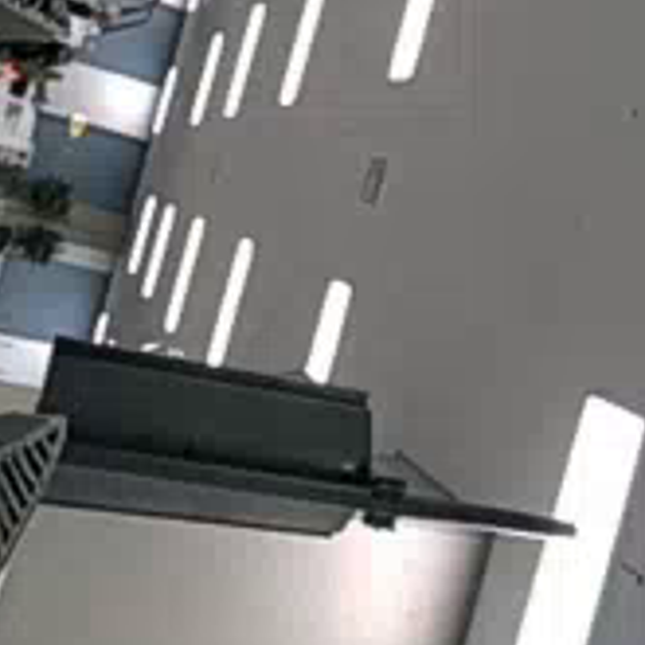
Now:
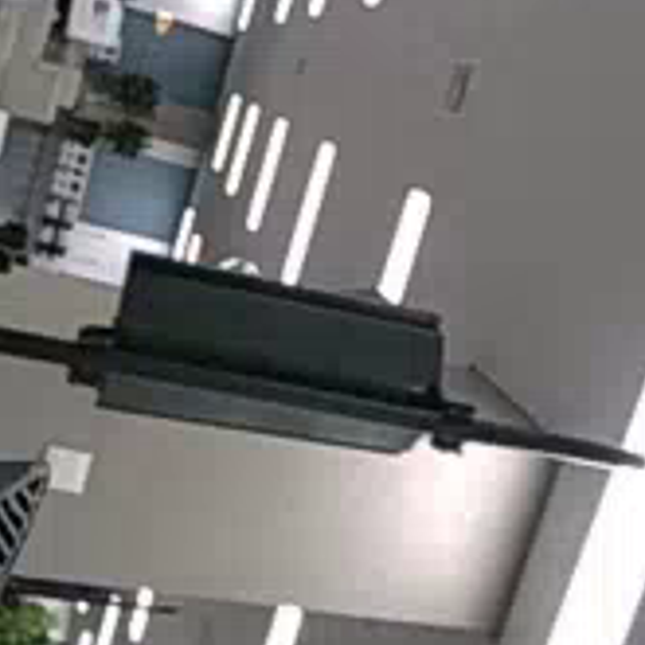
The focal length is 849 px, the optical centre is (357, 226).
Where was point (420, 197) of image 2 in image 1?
[340, 288]
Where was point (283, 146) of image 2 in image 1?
[200, 245]
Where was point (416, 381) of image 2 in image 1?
[347, 457]
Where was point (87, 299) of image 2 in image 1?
[4, 395]
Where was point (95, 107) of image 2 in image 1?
[5, 212]
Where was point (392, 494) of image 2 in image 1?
[328, 586]
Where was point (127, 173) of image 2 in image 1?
[37, 280]
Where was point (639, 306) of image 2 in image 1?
[559, 380]
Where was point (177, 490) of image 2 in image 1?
[100, 594]
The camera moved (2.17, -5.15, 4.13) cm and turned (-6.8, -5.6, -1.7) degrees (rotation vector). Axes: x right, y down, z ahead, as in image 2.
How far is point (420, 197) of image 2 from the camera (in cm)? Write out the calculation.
Match in image 1: (340, 288)
Lens distortion: small
With the camera's turn undone = (340, 288) rotated by (6.8, 5.6, 1.7) degrees = (423, 188)
Shift in y = 188 - 197 = -9 px, too small to triangulate
Estimated depth ~ 455.5 cm
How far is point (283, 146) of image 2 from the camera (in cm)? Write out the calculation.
Match in image 1: (200, 245)
Lens distortion: small
With the camera's turn undone = (200, 245) rotated by (6.8, 5.6, 1.7) degrees = (285, 141)
Shift in y = 141 - 146 = -5 px, too small to triangulate
Estimated depth ~ 823.6 cm
